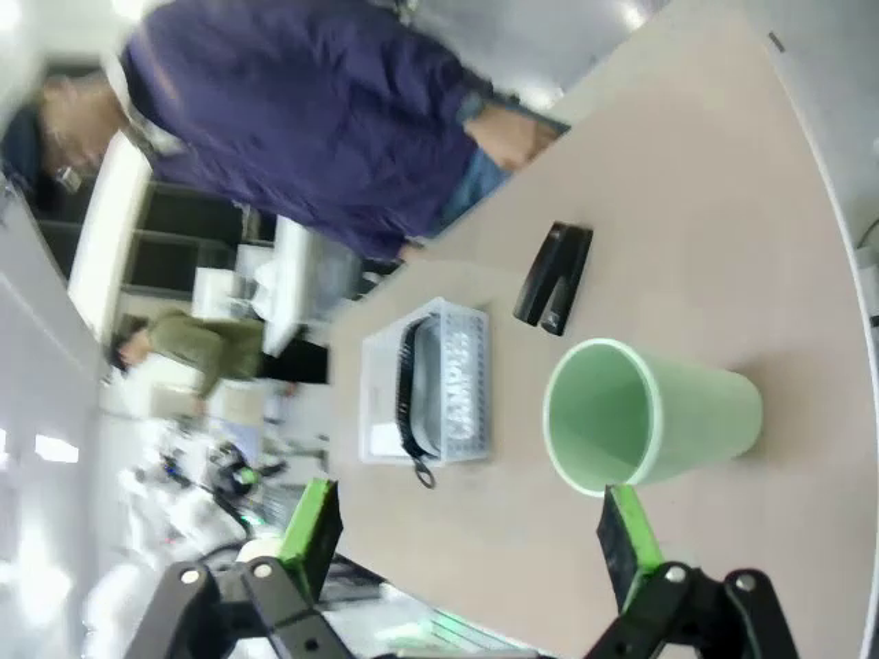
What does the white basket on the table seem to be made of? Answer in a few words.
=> White plastic
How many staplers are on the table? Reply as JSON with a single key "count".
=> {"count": 1}
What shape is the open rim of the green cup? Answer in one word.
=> Round
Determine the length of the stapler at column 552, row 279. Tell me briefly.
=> I'd put the stapler at column 552, row 279 at 110 millimetres.
